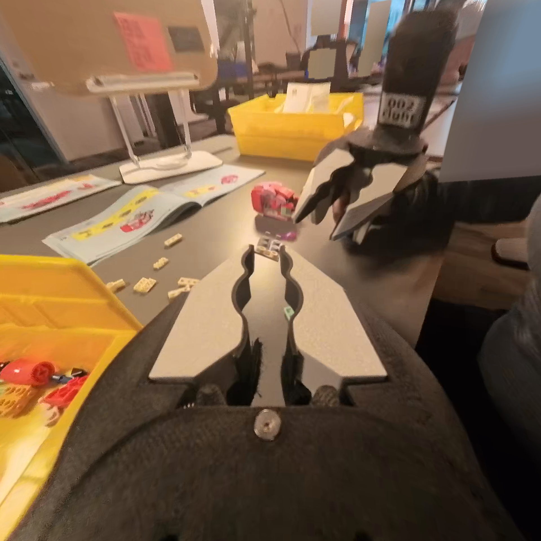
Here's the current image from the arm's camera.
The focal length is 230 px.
Distance of the spot at [264, 51] relative to the spot at [13, 185]?
A) 3355 millimetres B) 4739 millimetres

B

what is distance of the spot at [392, 250] to the camera
A) 2554 millimetres B) 587 millimetres C) 1224 millimetres D) 281 millimetres

D

how far away is the spot at [264, 51] from the camera in this shot
A) 10780 millimetres B) 6878 millimetres C) 4389 millimetres D) 16895 millimetres

C

How far away does the spot at [13, 185] sit from the point where this was shot?
A) 3426 millimetres B) 5859 millimetres C) 2004 millimetres D) 10018 millimetres

C

Let me know the depth of the spot at [279, 128].
A) 527 millimetres B) 1088 millimetres

A

